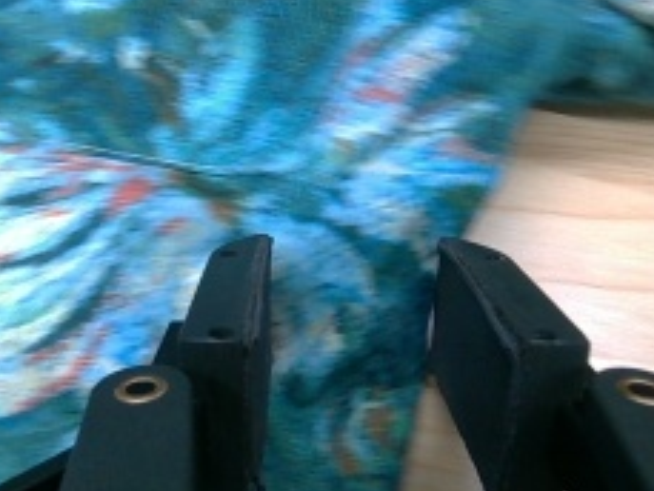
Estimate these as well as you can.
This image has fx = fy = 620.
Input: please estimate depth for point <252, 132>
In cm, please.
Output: 12.7 cm
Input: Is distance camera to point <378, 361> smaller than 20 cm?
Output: yes
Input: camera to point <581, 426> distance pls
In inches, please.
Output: 2.7 in
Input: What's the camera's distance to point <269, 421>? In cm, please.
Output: 9.1 cm
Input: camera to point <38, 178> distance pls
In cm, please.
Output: 12.5 cm
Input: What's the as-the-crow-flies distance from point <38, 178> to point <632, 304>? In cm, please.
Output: 12.0 cm
